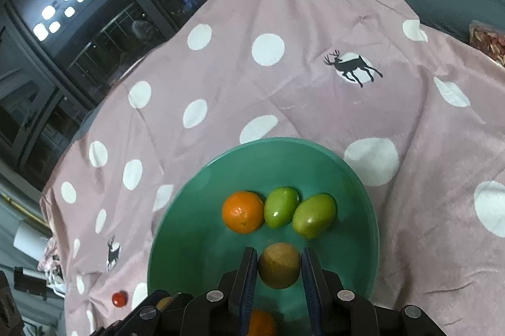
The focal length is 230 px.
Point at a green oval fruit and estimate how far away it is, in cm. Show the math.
Position in the image: (313, 216)
Edges: (296, 233), (332, 197)
Apparent size = √((332 - 296)² + (233 - 197)²) = 51 px
Physical size ≈ 4.6 cm
Depth = focal length × physical size / apparent size = 230 × 4.6 / 51 = 20.7 cm
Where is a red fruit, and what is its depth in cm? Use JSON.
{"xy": [119, 298], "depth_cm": 27.8}
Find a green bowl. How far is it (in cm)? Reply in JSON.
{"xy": [196, 249], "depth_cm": 24.0}
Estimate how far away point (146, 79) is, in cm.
41.9
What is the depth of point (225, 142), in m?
0.357
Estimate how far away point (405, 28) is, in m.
0.292
